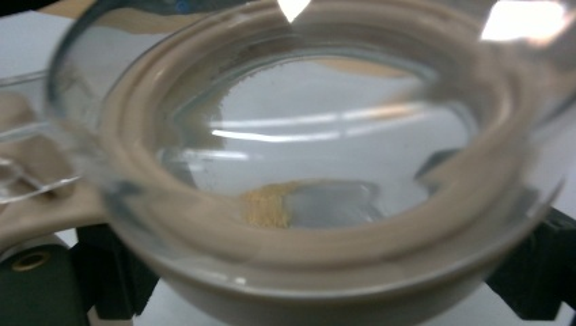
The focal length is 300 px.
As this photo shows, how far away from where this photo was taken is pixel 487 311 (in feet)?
0.273
